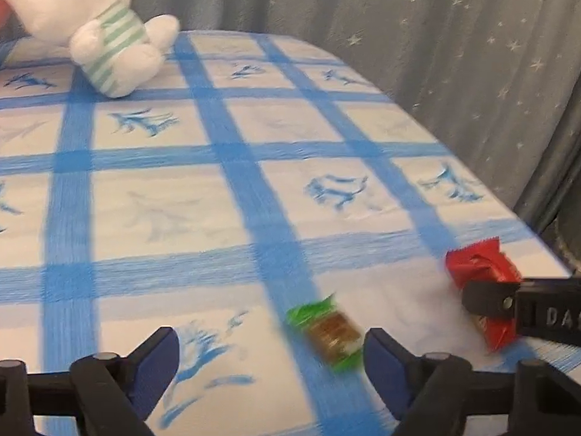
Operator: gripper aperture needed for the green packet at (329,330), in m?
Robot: 0.022 metres
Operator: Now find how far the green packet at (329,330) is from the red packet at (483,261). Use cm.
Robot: 9.4 centimetres
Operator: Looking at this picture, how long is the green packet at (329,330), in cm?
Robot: 3.9 centimetres
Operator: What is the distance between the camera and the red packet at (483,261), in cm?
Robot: 21.9 centimetres
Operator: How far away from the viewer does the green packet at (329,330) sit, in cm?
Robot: 20.0 centimetres
